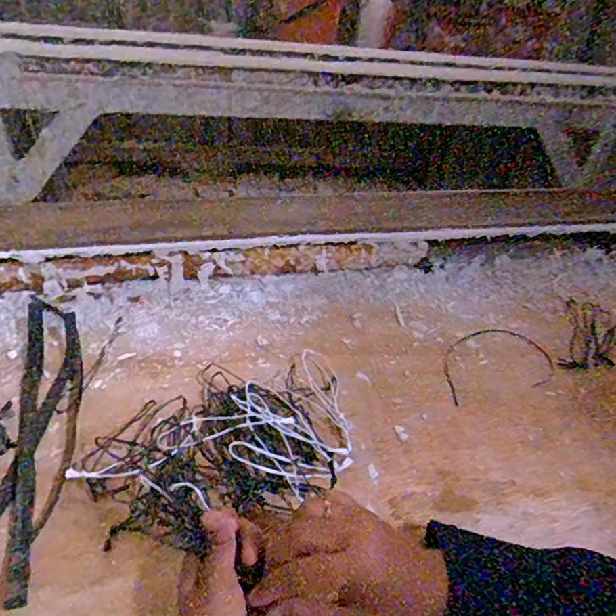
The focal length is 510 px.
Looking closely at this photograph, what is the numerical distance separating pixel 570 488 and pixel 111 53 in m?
1.46

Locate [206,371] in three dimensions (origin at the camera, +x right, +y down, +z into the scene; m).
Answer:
(-0.107, 0.066, 0.538)

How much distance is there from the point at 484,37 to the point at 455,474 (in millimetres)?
1716

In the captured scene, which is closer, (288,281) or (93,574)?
(93,574)

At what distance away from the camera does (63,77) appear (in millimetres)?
1283

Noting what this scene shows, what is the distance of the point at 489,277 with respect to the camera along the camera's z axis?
2.425 ft

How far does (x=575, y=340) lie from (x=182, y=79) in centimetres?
115.8

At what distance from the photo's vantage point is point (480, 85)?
1535mm

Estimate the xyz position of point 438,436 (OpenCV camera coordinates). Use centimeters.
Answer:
(13.0, 12.8, 51.1)

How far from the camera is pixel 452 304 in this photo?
0.68 metres

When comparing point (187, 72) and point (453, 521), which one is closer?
point (453, 521)

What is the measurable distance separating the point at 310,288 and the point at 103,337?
0.852 feet

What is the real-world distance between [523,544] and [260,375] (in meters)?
0.29

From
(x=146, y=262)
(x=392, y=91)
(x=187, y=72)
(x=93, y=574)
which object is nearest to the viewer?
(x=93, y=574)

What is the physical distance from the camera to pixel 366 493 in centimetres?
45.3

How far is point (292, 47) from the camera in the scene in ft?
5.00

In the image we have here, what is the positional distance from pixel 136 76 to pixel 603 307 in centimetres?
120.9

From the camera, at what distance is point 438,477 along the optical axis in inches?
18.59

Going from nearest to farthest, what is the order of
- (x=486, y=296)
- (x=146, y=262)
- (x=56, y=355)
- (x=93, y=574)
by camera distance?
(x=93, y=574), (x=56, y=355), (x=146, y=262), (x=486, y=296)

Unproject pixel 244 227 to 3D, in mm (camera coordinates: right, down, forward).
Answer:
(-85, -109, 691)

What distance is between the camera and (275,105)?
4.792ft

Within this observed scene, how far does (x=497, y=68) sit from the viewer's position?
1.73m

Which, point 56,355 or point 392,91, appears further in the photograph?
point 392,91
